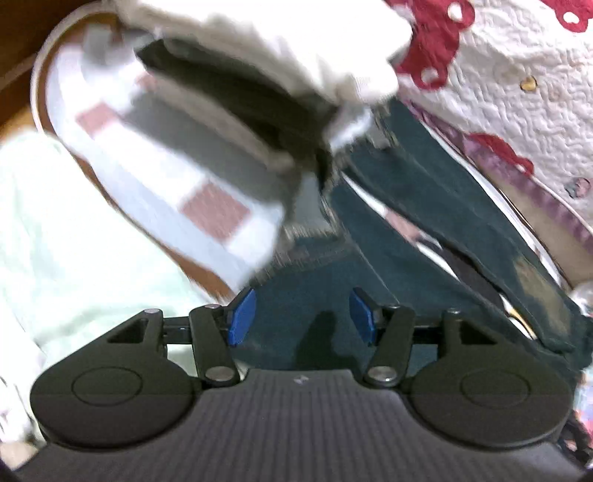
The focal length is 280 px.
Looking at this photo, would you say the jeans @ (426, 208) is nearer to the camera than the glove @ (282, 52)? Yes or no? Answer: No
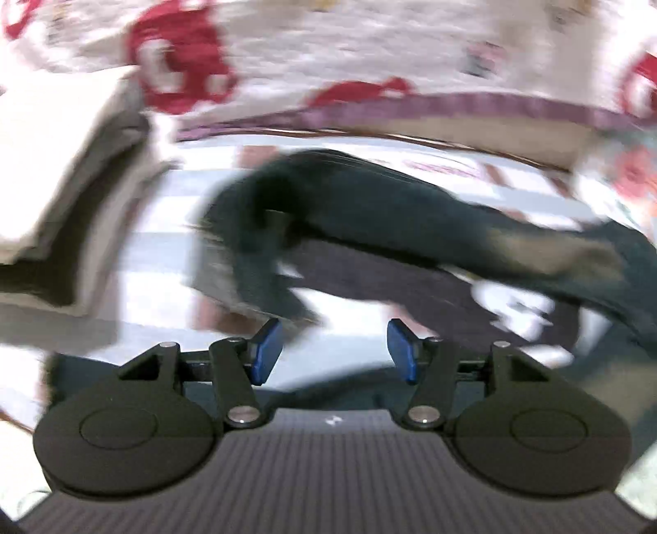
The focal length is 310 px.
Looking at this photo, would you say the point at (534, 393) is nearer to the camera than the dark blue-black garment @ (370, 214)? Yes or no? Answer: Yes
